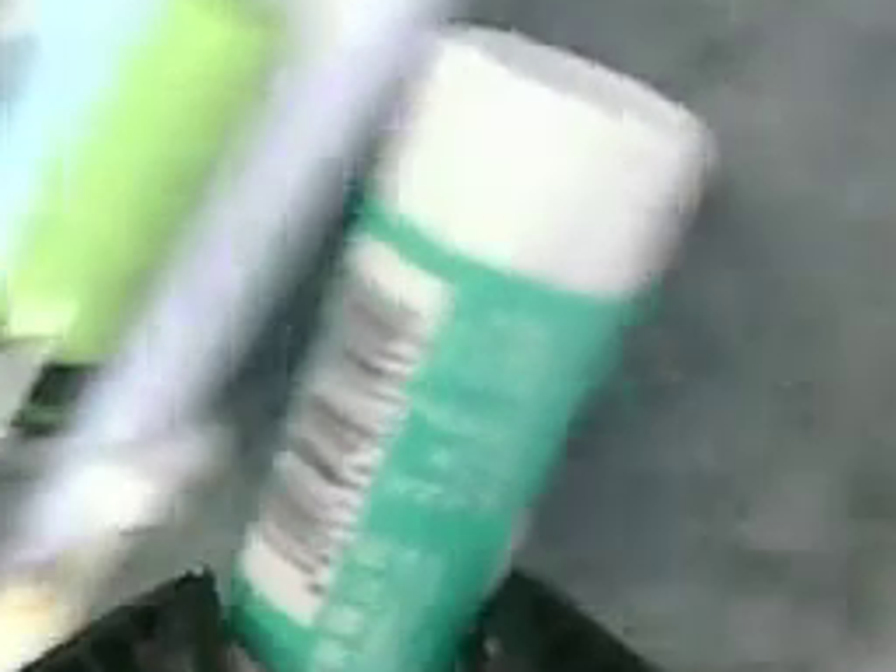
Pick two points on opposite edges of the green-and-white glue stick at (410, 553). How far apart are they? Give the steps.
True size ≈ 1.9 cm
Endpoints: (264, 485), (492, 592)
Size in the image = √((492 - 264)² + (592 - 485)²) = 252 px
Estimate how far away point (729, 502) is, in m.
0.13
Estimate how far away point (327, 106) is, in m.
0.11
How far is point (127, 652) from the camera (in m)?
0.12
